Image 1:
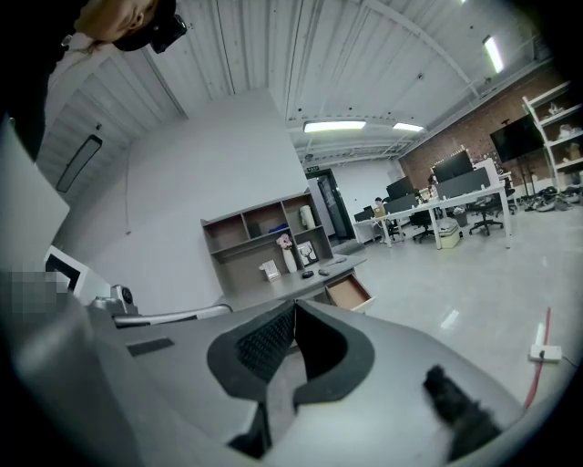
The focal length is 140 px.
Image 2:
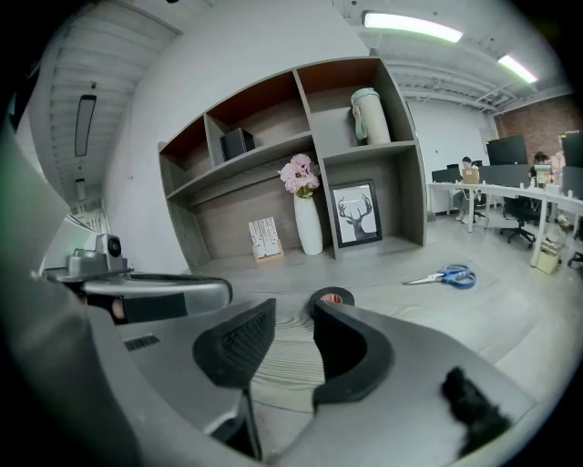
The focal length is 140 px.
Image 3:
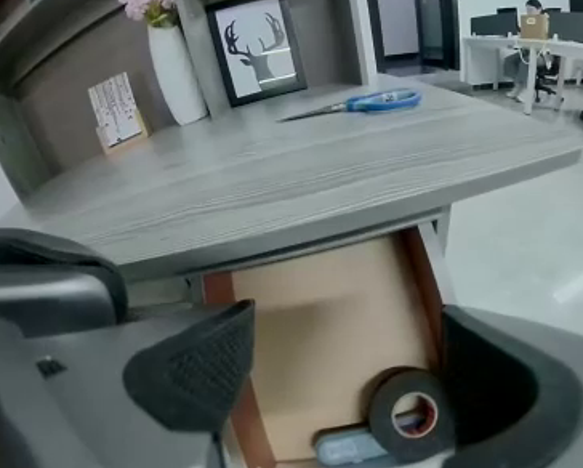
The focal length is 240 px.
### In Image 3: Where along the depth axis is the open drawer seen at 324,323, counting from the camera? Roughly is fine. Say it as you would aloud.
twenty-two centimetres

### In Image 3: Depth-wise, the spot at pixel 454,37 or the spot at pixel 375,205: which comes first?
the spot at pixel 375,205

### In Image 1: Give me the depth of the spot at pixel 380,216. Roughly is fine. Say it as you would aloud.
two hundred seventy-nine centimetres

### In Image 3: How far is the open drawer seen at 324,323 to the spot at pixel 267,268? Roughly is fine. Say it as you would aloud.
seven centimetres

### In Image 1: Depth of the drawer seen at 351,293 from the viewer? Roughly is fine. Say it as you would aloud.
seventy-three centimetres

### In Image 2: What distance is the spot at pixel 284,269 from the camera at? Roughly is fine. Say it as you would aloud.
thirty-eight centimetres

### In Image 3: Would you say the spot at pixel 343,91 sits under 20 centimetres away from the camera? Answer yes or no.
no

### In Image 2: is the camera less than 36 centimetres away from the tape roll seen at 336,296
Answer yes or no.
yes

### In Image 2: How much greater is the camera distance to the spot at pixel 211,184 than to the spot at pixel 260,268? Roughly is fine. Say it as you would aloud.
seven centimetres

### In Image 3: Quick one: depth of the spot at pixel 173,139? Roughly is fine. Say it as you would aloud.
thirty-four centimetres

